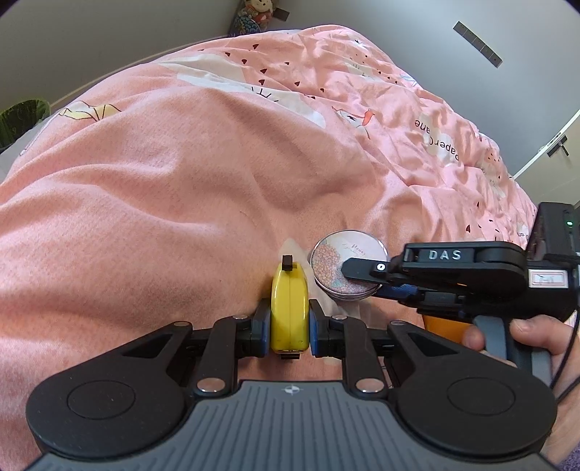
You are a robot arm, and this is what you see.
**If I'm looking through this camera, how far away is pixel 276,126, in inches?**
9.1 inches.

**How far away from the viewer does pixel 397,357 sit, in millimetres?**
80 millimetres.

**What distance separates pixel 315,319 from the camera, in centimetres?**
11.5 centimetres.

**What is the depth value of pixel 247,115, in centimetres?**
21.6 centimetres.

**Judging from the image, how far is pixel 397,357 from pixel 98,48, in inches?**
59.0 inches.

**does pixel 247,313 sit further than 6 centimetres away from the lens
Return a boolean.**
True

